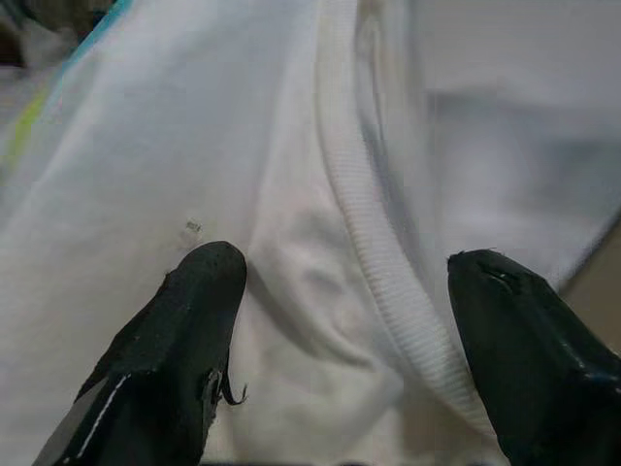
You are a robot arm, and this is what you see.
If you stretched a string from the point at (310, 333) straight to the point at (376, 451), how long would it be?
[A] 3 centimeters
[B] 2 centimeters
A
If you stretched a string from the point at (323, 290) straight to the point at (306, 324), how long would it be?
1 centimeter.
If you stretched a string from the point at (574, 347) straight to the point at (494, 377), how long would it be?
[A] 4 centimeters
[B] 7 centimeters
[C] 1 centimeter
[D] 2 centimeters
D
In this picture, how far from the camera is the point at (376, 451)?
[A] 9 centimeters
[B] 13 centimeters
A
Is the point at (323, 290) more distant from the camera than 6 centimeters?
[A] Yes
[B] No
A
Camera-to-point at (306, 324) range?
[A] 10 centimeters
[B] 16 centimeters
A
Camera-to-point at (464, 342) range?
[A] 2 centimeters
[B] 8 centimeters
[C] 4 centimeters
B
